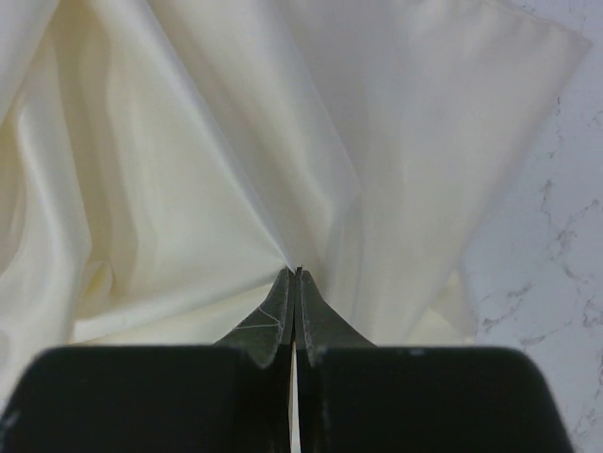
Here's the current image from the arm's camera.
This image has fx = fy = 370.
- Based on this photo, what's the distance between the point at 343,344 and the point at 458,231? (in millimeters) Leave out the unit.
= 179
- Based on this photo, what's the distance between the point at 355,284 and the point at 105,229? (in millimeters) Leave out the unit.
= 145
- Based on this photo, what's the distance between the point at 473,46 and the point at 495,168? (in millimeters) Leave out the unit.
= 78
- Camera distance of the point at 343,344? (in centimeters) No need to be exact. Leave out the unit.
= 8
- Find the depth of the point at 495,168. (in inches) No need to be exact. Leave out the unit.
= 9
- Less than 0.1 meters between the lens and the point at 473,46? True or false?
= False
